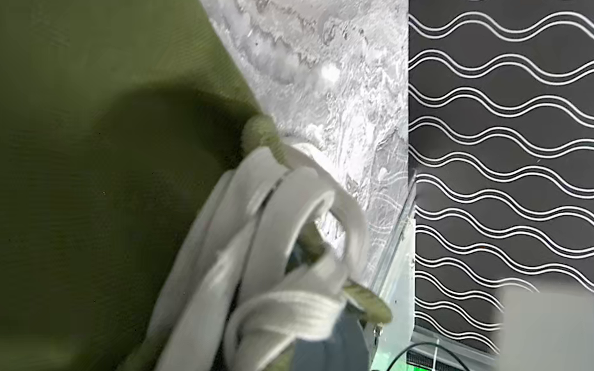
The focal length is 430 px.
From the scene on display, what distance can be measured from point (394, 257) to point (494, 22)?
273 mm

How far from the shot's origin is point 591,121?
18.68 inches

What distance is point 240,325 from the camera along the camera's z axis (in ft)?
0.290

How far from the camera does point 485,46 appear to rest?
0.480 m

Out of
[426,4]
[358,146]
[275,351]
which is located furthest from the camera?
[426,4]

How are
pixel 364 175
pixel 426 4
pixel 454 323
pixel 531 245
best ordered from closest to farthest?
1. pixel 364 175
2. pixel 426 4
3. pixel 531 245
4. pixel 454 323

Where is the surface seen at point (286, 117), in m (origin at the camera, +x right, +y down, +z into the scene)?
(-0.008, -0.037, 0.242)

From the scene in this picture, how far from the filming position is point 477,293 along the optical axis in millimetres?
660

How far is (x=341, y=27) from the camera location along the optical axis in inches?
11.54

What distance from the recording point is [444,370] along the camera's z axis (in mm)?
740

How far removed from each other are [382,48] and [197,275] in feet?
1.098

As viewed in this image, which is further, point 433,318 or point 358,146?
point 433,318

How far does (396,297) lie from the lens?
59.6 cm

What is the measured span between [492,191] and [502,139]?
0.069 metres

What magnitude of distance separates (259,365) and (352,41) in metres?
0.270

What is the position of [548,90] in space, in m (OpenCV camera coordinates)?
(0.258, -0.095, 0.477)

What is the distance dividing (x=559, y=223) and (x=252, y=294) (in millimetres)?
554

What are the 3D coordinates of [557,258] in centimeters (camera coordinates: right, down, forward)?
(31.1, 8.0, 57.6)

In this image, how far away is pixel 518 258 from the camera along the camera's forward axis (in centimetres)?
60.1

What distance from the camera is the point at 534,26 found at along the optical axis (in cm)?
45.0

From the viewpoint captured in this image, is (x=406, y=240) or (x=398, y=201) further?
(x=406, y=240)
